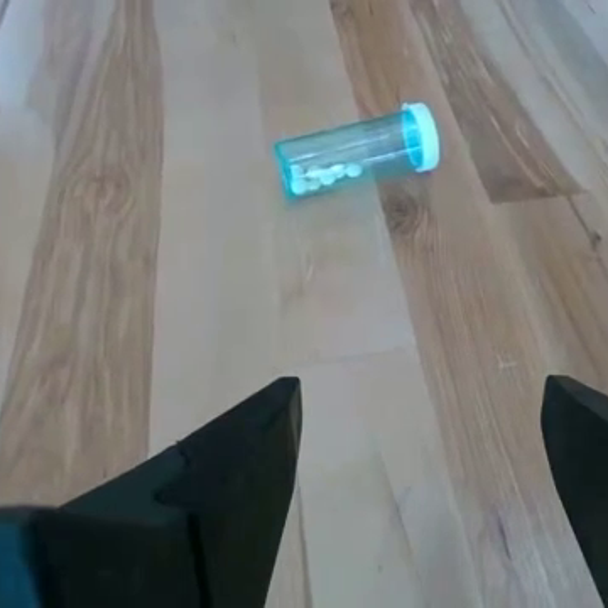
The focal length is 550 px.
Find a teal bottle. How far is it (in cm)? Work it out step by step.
Position in the image: (352, 151)
Endpoints: (277, 171), (438, 131)
Size in the image = √((438 - 277)² + (171 - 131)²) = 166 px
Actual size ≈ 6.5 cm
Depth = focal length × actual size / size in the image = 550 × 6.5 / 166 = 21.5 cm
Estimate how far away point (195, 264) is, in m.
0.203
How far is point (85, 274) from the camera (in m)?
0.199
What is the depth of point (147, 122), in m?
0.248
